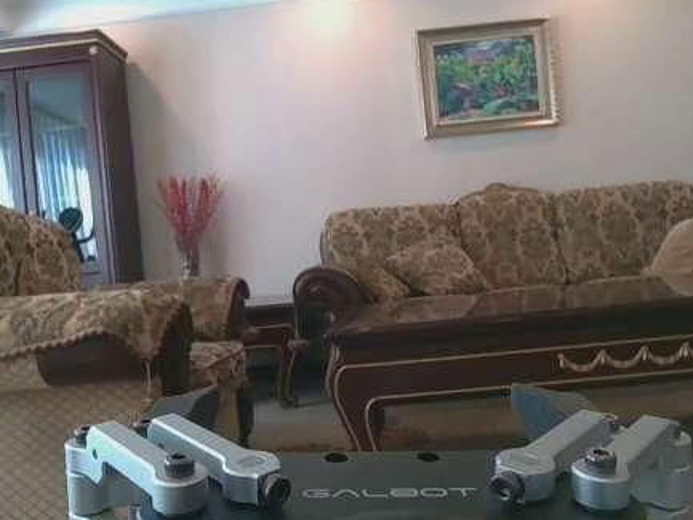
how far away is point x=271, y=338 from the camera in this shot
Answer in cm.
roughly 298.9 cm

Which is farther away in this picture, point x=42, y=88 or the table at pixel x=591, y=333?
point x=42, y=88

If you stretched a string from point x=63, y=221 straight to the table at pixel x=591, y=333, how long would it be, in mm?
roughly 2883 mm

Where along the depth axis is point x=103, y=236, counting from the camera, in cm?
roughly 347.5 cm

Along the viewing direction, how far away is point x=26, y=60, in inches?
roughly 136.1 in

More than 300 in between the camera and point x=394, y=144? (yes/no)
no

